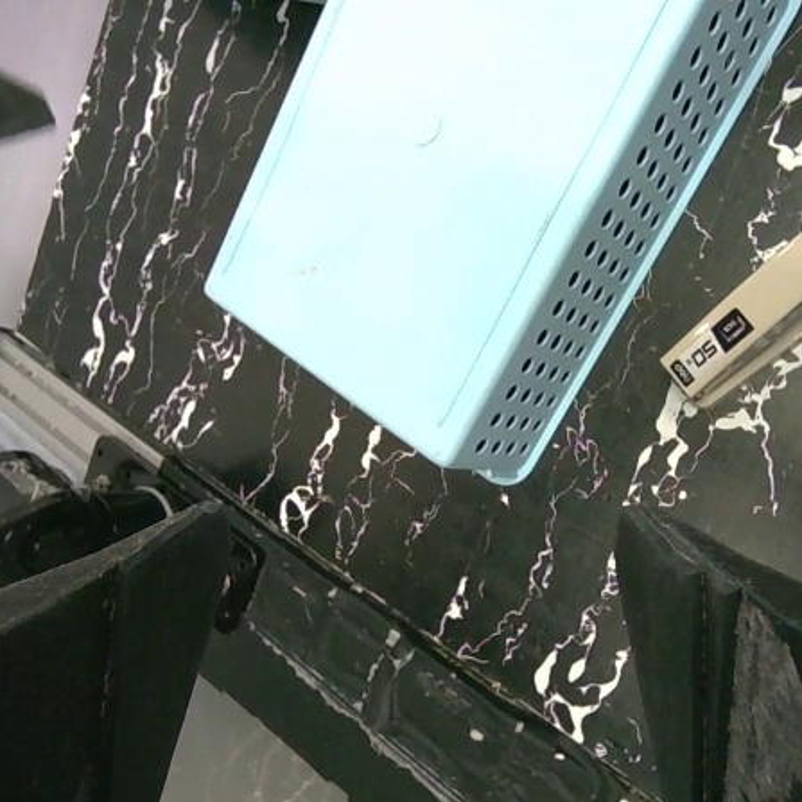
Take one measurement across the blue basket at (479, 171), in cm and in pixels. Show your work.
Real size ≈ 21.1 cm
Edge pixels: (305, 52), (655, 254)
Size in pixels = sqrt((655 - 305)^2 + (254 - 52)^2) = 404 px
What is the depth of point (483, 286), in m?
0.316
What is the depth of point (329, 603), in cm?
46.3
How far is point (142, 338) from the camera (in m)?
0.557
